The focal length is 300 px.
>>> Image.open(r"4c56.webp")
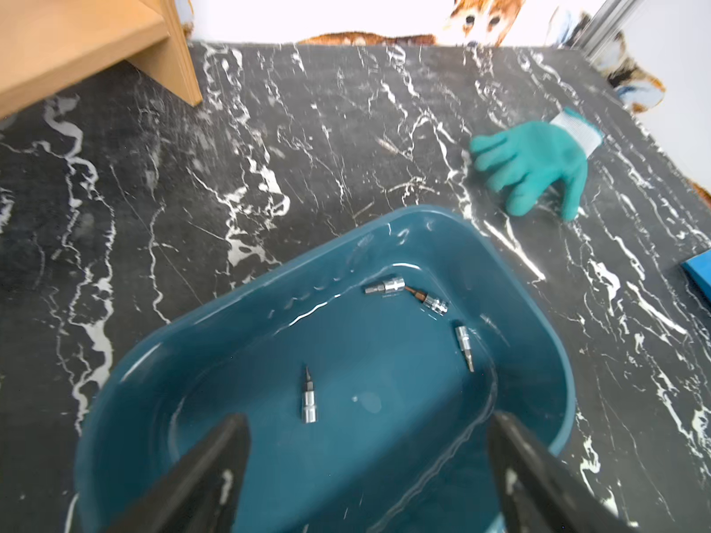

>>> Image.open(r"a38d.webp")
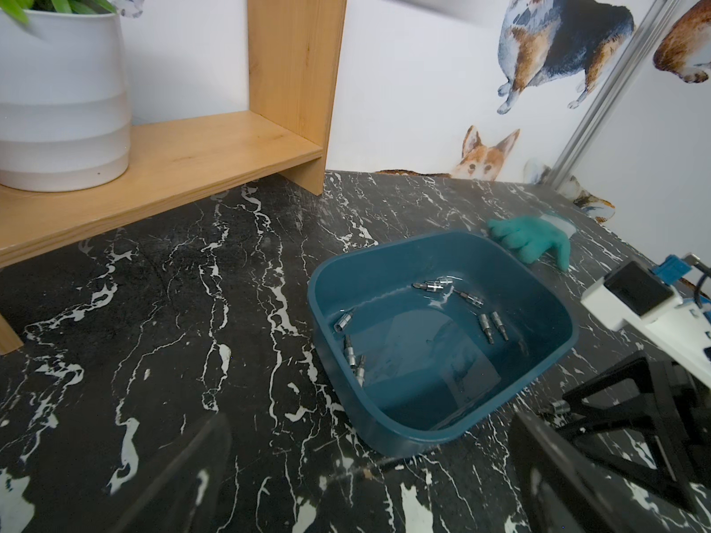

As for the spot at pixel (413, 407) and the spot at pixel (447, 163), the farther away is the spot at pixel (447, 163).
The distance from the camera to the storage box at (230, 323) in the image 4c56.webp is 18.4 cm.
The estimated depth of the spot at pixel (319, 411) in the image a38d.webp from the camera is 24.2 cm.
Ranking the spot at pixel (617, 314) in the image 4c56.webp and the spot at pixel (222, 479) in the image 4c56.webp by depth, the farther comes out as the spot at pixel (617, 314) in the image 4c56.webp.
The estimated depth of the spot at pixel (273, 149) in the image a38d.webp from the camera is 39.6 cm.
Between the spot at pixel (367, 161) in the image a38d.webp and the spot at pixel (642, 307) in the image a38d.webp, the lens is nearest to the spot at pixel (642, 307) in the image a38d.webp.
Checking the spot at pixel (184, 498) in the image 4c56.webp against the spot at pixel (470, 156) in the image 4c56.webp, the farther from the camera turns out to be the spot at pixel (470, 156) in the image 4c56.webp.
